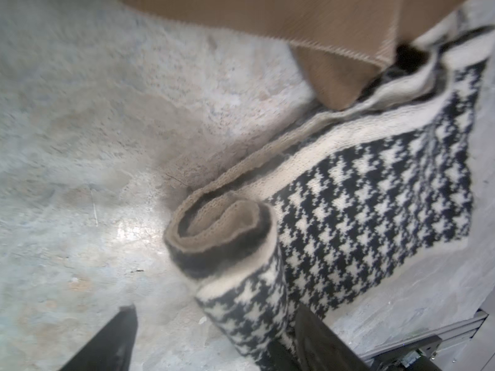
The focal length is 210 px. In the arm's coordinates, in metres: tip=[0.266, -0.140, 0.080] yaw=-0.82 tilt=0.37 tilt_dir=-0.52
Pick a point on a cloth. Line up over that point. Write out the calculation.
Cloth: at (327, 210)
Where the gripper would land: (188, 231)
Offset right in the image ≈ 0.123 m
Offset up in the image ≈ -0.001 m
Image right, in the arm's axes = (cos(yaw), sin(yaw)) = (cos(-0.82), sin(-0.82)) = (0.682, -0.731)
Image up, in the arm's axes = (-sin(yaw), cos(yaw)) = (0.731, 0.682)
Move = offset right × image right + offset up × image up = 0.123 × (0.682, -0.731) + (-0.001) × (0.731, 0.682) = (0.083, -0.091) m
Target = tip + move = (0.266, -0.140) + (0.083, -0.091) = (0.349, -0.231) m
Distance to move = √(0.083² + (-0.091)²) = 0.123 m
Lined up already (within 0.02 m)? 0.123 ≥ 0.02, so no
